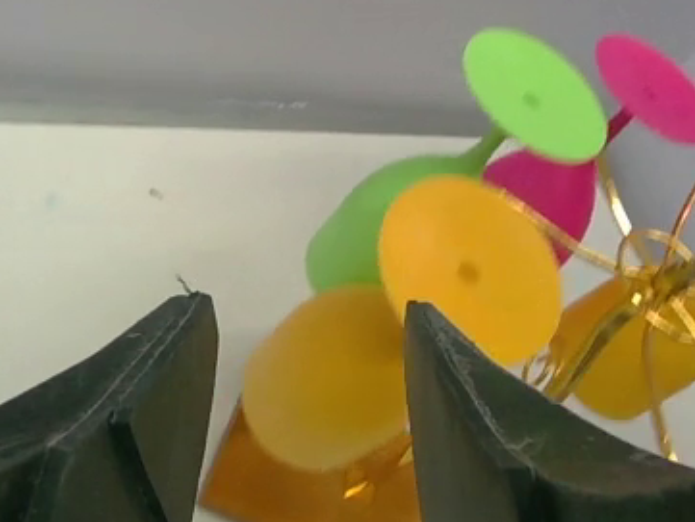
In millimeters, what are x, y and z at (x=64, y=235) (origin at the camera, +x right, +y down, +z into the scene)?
(-216, -19, 570)

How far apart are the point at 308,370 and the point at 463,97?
0.578 m

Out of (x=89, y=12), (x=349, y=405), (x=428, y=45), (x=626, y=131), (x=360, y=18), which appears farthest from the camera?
(x=626, y=131)

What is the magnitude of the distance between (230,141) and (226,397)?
0.250 metres

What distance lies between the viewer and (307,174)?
72.0 centimetres

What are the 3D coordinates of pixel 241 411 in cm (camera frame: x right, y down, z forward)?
(-7.7, 10.8, 54.9)

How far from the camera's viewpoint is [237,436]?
1.763 feet

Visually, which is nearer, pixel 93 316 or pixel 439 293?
pixel 439 293

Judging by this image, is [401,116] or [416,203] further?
[401,116]

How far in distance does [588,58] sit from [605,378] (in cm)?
50.8

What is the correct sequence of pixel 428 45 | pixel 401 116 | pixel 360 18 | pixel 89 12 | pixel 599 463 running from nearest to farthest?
pixel 599 463 < pixel 89 12 < pixel 360 18 < pixel 428 45 < pixel 401 116

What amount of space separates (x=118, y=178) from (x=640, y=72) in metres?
0.412

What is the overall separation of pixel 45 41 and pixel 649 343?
1.620 feet

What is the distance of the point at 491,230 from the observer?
0.287m

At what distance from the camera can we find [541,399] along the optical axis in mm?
95

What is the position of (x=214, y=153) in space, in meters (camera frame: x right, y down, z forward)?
(-0.121, -0.098, 0.681)

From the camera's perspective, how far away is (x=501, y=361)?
26.2 cm

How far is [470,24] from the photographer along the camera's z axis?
2.402 ft

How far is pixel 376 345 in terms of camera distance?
32.2 cm

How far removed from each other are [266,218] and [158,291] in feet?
0.425

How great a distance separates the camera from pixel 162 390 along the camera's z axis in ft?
0.343

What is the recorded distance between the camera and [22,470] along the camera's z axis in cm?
6.6

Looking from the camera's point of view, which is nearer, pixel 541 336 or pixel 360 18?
pixel 541 336
